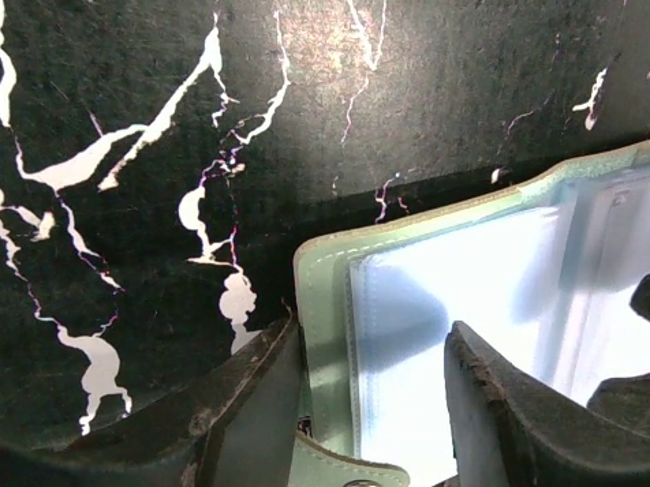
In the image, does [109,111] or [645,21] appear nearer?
[109,111]

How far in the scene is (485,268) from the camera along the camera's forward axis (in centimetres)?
15.0

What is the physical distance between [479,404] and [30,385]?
0.098 metres

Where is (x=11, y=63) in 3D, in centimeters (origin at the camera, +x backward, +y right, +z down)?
(-10.0, -5.0, -2.9)

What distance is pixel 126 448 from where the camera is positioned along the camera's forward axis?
69mm

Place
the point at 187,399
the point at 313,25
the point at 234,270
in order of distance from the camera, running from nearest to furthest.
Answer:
1. the point at 187,399
2. the point at 313,25
3. the point at 234,270

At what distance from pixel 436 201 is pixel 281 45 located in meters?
0.055

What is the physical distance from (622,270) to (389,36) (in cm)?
10.5

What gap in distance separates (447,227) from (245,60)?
61mm

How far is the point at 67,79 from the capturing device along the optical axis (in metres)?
0.104

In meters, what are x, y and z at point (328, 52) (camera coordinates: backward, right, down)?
(-0.117, 0.001, -0.037)

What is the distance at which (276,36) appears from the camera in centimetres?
11.2

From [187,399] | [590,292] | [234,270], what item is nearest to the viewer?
[187,399]

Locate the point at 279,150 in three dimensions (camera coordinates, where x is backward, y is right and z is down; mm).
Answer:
(-124, -9, -19)

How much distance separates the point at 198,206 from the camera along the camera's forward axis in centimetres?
12.5

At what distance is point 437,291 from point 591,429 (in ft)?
0.244

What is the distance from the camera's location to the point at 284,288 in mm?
143

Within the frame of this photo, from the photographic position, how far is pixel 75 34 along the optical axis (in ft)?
0.332

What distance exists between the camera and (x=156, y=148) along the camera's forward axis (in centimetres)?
11.5

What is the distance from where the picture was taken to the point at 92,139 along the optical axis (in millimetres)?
111

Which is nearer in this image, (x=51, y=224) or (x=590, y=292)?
(x=51, y=224)

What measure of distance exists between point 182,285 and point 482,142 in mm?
77

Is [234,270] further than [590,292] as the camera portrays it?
No
